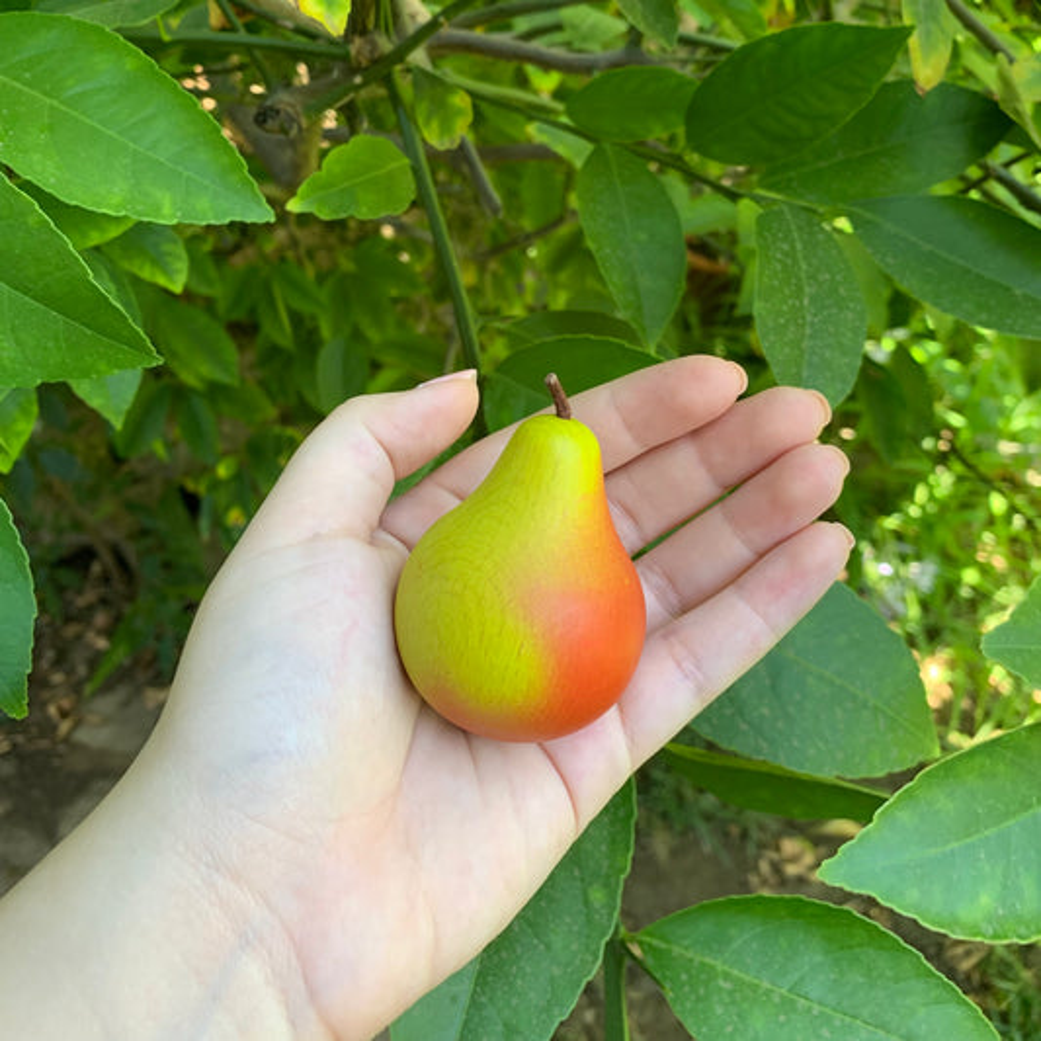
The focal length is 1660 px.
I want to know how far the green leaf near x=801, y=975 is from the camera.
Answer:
41.0 centimetres
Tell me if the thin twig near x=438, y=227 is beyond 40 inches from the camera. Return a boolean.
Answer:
false
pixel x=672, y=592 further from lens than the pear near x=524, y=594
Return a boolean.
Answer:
true
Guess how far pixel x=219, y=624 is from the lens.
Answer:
42.4 centimetres
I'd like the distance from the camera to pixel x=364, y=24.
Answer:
44.6 centimetres
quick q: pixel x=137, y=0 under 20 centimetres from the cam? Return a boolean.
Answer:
false
